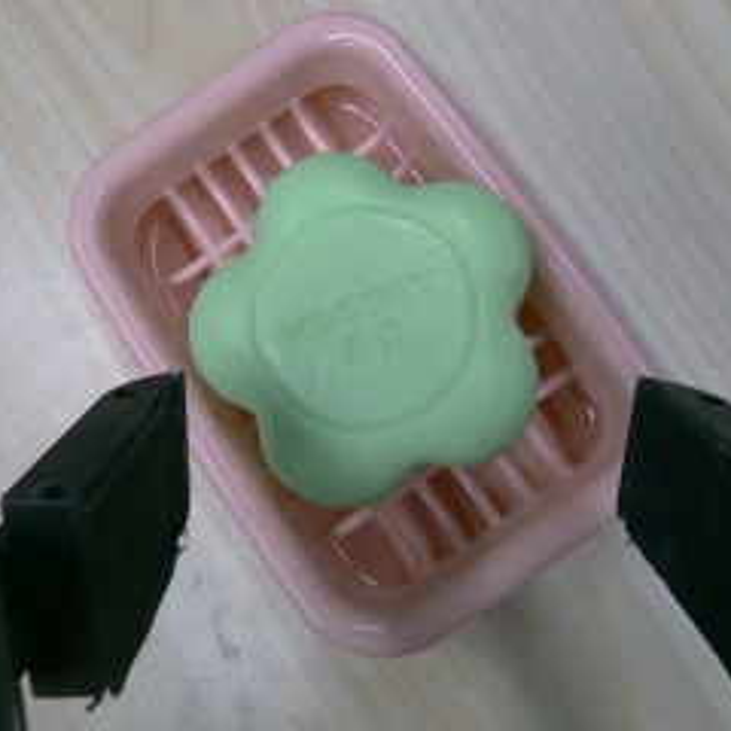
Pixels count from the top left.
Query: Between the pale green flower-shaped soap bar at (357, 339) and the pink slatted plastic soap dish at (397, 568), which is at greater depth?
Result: the pink slatted plastic soap dish
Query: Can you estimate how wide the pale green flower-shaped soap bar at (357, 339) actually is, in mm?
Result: ~59 millimeters
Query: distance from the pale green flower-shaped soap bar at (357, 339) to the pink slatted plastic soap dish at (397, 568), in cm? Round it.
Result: ~6 centimeters
